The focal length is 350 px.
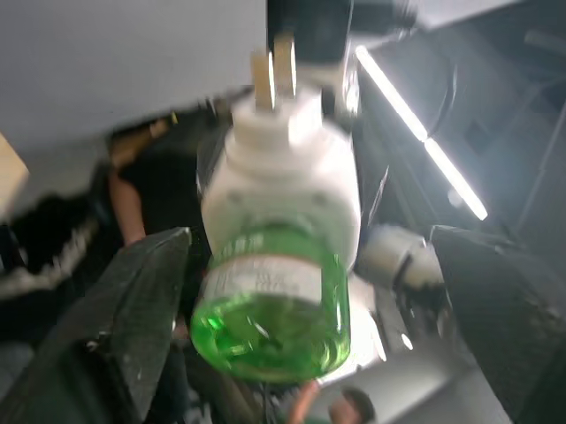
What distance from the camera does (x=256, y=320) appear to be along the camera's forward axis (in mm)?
81

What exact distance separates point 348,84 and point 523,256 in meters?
0.13

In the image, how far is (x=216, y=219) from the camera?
106 millimetres

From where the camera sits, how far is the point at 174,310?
0.09 metres

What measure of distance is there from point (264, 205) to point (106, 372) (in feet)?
0.18

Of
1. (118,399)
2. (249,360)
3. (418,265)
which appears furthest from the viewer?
(418,265)

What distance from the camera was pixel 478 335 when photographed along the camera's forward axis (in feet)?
0.26

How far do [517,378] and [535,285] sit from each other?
0.061 ft

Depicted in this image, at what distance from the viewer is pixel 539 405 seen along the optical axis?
0.06m

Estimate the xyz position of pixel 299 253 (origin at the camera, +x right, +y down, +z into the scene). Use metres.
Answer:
(0.004, 0.011, 0.086)

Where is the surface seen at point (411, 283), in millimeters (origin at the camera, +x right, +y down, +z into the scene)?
(112, 64, 299)

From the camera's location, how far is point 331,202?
97 millimetres

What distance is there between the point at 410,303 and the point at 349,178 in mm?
248

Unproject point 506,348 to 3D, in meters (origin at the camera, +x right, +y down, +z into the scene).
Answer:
(0.046, 0.028, 0.070)

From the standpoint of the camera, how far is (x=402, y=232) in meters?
0.33

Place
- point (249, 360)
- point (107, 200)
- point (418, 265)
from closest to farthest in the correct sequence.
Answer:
point (249, 360) < point (418, 265) < point (107, 200)

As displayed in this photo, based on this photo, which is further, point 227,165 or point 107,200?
point 107,200

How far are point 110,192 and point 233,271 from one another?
0.90 m

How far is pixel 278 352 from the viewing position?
8.7cm

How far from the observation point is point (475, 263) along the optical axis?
8.4 centimetres

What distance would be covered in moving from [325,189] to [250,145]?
2.3 centimetres

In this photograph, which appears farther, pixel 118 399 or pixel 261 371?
pixel 261 371

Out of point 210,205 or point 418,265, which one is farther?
point 418,265
